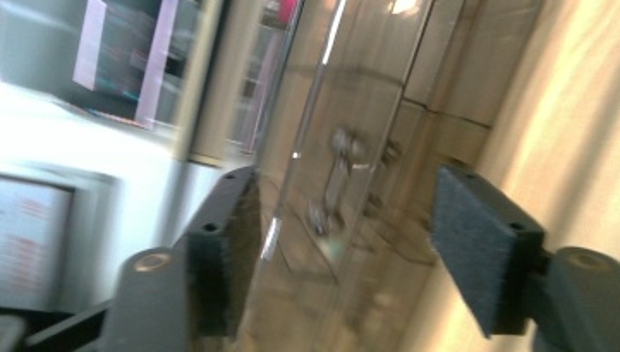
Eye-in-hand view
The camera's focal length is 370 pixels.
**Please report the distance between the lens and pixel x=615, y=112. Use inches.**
5 in

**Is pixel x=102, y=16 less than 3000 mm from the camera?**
Yep

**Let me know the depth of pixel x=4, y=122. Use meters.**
1.24 m

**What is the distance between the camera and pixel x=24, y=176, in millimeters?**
1263 mm

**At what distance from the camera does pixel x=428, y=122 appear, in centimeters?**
16 cm

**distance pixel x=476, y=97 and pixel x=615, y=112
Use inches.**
2 in

